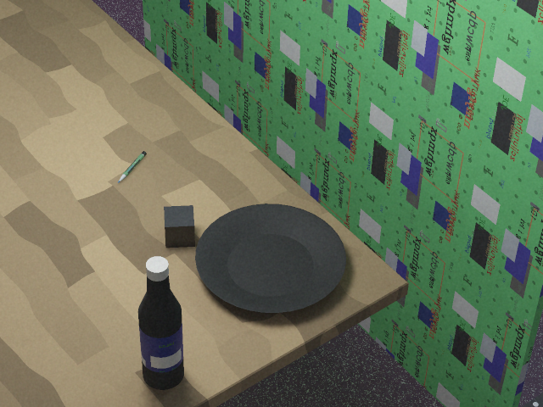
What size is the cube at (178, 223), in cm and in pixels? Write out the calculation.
True size ~ 6.5 cm
Edges: (178, 206), (180, 247)
Size in pixels = sqrt((180 - 178)**2 + (247 - 206)**2) = 41 px
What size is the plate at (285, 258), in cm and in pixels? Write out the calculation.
True size ~ 23.5 cm
Edges: (195, 258), (345, 258)
Size in pixels = 345 - 195 = 150 px
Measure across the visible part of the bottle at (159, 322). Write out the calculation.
True size ~ 5.8 cm
Edges: (139, 323), (182, 322)
Size in pixels = sqrt((182 - 139)**2 + (323 - 322)**2) = 43 px
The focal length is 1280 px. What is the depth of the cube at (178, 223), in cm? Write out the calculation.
Distance from the camera = focal length * true size / size in pixels = 1280 * 6.5 / 41 = 202.9 cm
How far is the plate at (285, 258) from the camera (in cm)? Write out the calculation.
Distance from the camera = focal length * true size / size in pixels = 1280 * 23.5 / 150 = 200.5 cm
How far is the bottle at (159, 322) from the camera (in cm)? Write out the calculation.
Distance from the camera = focal length * true size / size in pixels = 1280 * 5.8 / 43 = 172.7 cm
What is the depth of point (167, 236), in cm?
202.7
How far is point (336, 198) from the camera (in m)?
2.769
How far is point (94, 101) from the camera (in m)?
2.305
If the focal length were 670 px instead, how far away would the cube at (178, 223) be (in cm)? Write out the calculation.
Distance from the camera = focal length * true size / size in pixels = 670 * 6.5 / 41 = 106.2 cm
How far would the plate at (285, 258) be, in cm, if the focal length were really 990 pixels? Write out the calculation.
Distance from the camera = focal length * true size / size in pixels = 990 * 23.5 / 150 = 155.1 cm
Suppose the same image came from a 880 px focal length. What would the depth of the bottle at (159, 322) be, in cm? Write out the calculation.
Distance from the camera = focal length * true size / size in pixels = 880 * 5.8 / 43 = 118.7 cm
